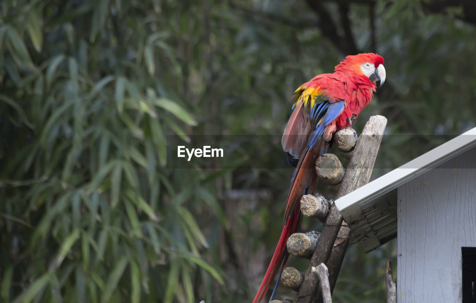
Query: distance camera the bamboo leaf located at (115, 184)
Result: roughly 2.37 m
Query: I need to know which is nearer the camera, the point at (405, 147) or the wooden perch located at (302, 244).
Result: the wooden perch located at (302, 244)
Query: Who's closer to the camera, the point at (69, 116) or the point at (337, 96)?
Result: the point at (337, 96)
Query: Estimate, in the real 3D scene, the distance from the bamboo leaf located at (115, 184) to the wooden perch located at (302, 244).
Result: roughly 0.89 m
